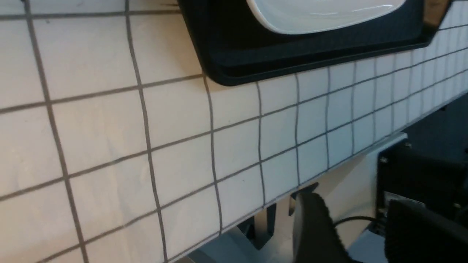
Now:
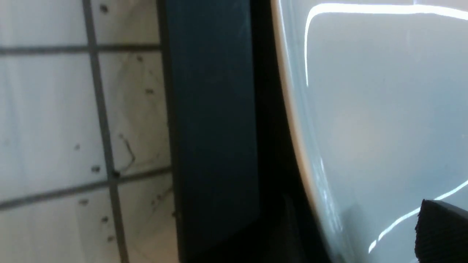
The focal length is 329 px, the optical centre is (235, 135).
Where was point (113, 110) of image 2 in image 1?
out of view
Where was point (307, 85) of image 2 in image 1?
out of view
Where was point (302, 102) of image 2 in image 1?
out of view
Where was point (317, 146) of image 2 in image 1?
out of view
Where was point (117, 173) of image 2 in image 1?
out of view
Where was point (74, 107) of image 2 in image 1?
out of view
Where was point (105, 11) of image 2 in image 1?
out of view
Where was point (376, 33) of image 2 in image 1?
out of view
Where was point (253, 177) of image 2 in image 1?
out of view
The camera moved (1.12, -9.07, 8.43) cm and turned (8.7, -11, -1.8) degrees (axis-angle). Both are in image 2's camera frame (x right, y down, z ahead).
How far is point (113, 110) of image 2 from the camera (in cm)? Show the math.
Match in image 1: out of view, so can't triangulate
Depth ≈ 9.9 cm
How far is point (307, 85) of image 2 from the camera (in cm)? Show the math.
Match in image 1: out of view, so can't triangulate
Depth ≈ 13.1 cm
